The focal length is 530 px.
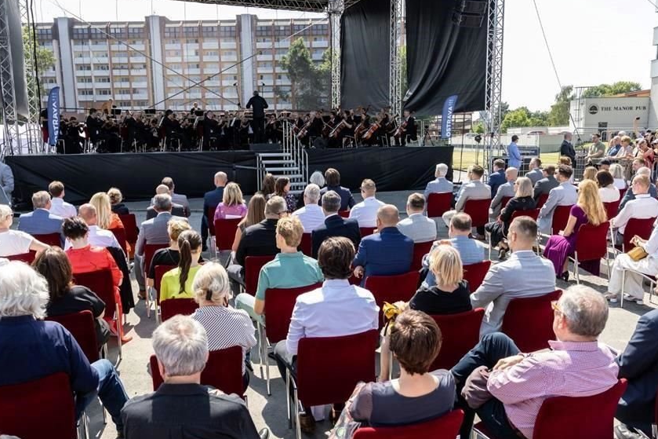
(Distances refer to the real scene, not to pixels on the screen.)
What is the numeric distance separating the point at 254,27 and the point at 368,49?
5163 centimetres

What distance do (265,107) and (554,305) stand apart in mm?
11398

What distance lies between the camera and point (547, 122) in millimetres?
75250

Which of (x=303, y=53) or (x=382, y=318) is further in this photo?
(x=303, y=53)

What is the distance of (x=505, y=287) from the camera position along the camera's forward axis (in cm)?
315

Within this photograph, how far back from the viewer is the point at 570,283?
5.90 meters

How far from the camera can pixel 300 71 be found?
2267 inches

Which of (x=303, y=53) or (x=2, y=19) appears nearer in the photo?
(x=2, y=19)

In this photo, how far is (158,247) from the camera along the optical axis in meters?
4.91

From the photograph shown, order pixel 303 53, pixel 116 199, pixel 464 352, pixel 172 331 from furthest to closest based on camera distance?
pixel 303 53
pixel 116 199
pixel 464 352
pixel 172 331

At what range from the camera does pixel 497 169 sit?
8.65 m

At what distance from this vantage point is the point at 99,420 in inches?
125

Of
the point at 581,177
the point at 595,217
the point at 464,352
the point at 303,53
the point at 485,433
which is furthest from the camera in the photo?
the point at 303,53

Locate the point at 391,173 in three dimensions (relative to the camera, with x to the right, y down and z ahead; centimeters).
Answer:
(148, -107, 1240)

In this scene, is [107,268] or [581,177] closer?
[107,268]

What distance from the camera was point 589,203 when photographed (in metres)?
5.20

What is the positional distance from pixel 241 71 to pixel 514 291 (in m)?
55.5

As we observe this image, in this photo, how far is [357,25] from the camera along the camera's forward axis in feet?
50.2

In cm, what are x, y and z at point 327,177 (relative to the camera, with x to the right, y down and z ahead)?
(-2, -53, 666)

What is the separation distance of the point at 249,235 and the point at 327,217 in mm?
828

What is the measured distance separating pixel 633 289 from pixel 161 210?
183 inches

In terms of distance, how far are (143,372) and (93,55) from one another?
71237mm

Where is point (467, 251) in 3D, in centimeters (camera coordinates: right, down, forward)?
(100, 23, 382)
